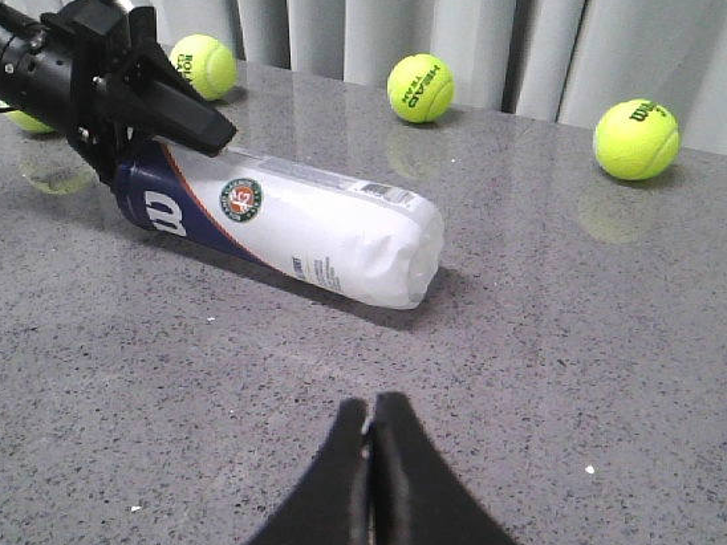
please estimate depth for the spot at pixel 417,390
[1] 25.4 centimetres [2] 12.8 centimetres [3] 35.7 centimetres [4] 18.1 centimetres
[3]
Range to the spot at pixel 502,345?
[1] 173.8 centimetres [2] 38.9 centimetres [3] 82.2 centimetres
[2]
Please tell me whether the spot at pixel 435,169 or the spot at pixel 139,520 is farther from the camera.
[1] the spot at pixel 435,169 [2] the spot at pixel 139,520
[1]
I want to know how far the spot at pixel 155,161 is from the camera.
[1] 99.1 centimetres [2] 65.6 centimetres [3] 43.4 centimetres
[3]
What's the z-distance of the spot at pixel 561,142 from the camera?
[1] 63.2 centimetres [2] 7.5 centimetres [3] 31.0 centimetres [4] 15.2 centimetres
[1]
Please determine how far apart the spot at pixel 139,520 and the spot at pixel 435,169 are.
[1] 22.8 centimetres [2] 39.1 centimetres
[2]
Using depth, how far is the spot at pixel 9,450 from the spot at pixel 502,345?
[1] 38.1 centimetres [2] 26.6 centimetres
[2]
